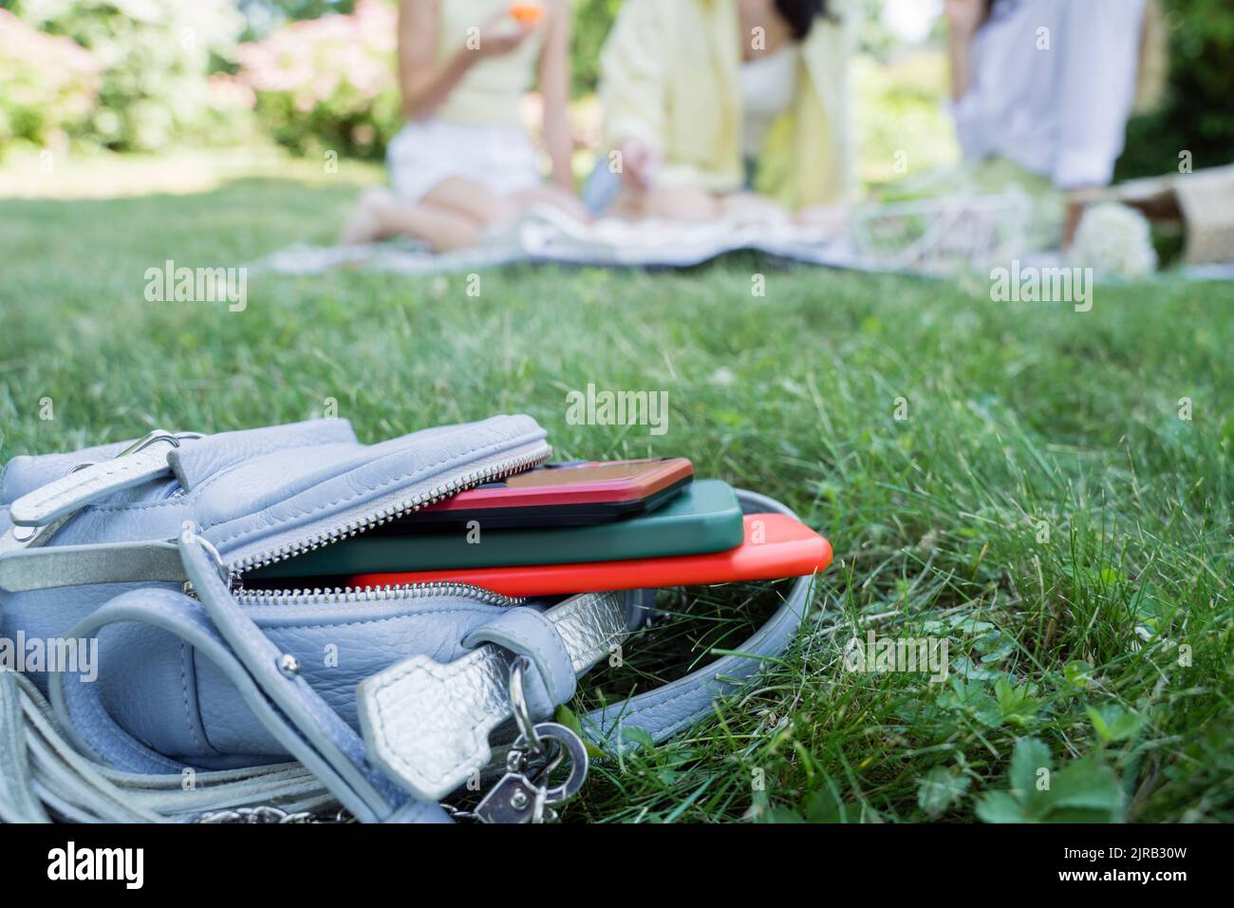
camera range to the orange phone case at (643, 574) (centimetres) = 29.7
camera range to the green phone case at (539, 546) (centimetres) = 30.0
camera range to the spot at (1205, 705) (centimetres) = 26.6
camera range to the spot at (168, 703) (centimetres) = 27.6
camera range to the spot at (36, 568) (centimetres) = 27.6
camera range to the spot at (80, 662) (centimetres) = 27.6
